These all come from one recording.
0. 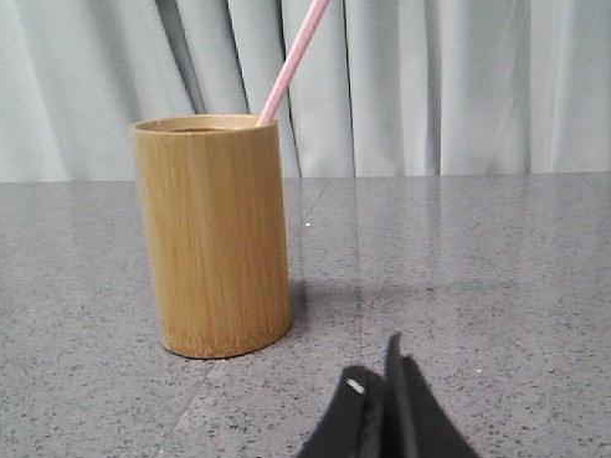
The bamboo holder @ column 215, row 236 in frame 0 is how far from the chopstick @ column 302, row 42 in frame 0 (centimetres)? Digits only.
11.6

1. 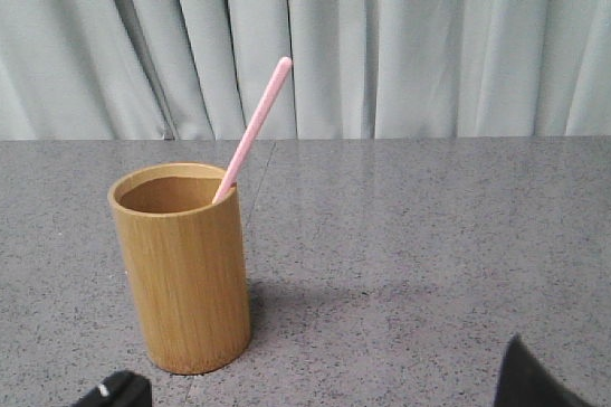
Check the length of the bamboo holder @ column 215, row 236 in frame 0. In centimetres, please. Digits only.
15.0

